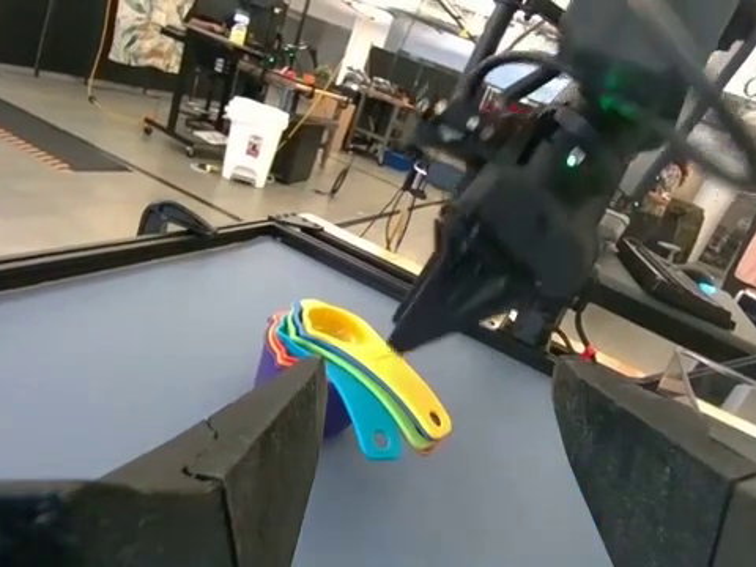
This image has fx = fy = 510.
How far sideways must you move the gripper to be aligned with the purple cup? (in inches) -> Left by 4 in
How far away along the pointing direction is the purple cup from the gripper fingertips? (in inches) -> 8 in
